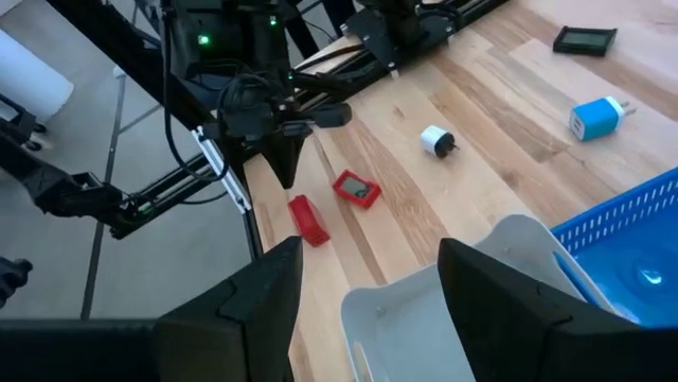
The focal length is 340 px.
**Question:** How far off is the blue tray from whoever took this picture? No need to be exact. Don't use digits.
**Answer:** Thirty-three centimetres.

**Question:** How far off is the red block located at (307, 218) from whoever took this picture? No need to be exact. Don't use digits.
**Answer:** Forty-five centimetres.

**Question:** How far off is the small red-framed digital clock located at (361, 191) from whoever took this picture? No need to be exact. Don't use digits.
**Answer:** Forty-seven centimetres.

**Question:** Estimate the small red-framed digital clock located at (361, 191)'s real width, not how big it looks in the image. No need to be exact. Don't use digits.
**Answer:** Four centimetres.

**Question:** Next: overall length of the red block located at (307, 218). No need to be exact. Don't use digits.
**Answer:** Eight centimetres.

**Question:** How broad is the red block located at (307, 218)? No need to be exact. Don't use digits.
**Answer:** Three centimetres.

